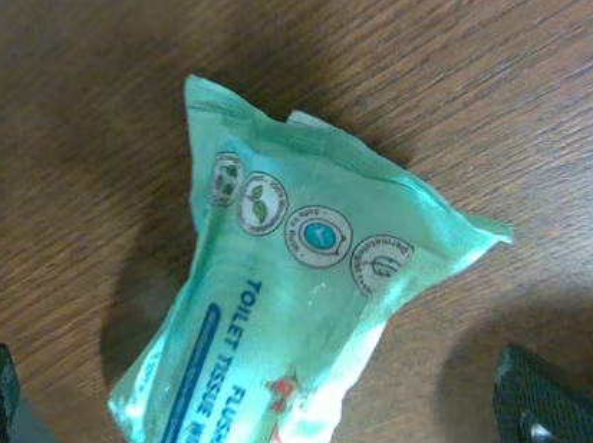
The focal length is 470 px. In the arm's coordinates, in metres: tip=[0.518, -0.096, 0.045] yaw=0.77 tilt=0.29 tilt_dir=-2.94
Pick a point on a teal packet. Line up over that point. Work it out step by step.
Teal packet: at (333, 235)
Where the gripper would land: (272, 330)
Error right in the picture ≈ 0.012 m
Error up in the picture ≈ 0.024 m
Picture right, in the arm's axes = (cos(yaw), sin(yaw)) = (cos(0.77), sin(0.77)) = (0.718, 0.696)
Picture up, in the arm's axes = (-sin(yaw), cos(yaw)) = (-0.696, 0.718)
Move = error right * picture right + error up * picture up = 0.012 * (0.718, 0.696) + 0.024 * (-0.696, 0.718) = (-0.008, 0.026) m
New position = tip + move = (0.518, -0.096) + (-0.008, 0.026) = (0.510, -0.070) m
Length of the move = sqrt((-0.008)^2 + 0.026^2) = 0.027 m
Lined up before the move (within 0.02 m)? 0.027 >= 0.02, so no
